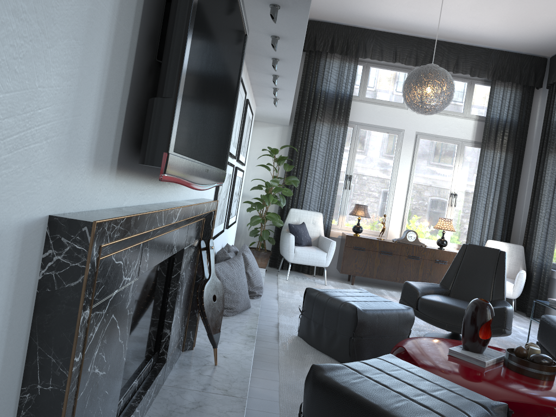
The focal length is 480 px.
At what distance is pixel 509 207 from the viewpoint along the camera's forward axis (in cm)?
636

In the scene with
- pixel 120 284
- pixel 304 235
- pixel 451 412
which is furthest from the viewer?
pixel 304 235

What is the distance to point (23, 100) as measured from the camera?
0.67 meters

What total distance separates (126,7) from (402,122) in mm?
5803

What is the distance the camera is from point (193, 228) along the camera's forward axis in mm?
2102

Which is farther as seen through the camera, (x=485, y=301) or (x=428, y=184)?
(x=428, y=184)

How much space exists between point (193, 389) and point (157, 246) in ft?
2.71

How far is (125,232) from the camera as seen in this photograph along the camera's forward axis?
3.23 feet

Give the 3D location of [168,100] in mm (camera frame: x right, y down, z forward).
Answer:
(-244, -197, 1066)

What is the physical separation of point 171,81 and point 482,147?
5.99 m

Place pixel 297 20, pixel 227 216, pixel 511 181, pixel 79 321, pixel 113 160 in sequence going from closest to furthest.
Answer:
pixel 79 321
pixel 113 160
pixel 297 20
pixel 227 216
pixel 511 181

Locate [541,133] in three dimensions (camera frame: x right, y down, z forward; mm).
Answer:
(3408, -716, 6220)

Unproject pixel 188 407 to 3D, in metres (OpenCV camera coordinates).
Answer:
(-0.34, 0.83, 1.82)

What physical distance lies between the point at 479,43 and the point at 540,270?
9.65 ft

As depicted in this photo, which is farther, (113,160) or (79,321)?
(113,160)

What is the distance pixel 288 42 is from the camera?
284 centimetres

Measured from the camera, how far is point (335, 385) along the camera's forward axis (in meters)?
1.75

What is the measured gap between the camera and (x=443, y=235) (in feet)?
19.9

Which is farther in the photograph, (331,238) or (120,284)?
(331,238)

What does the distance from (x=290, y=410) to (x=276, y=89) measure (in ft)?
8.80

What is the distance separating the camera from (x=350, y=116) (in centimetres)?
643

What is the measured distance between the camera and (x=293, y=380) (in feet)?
8.69

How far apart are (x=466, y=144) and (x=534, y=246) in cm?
154
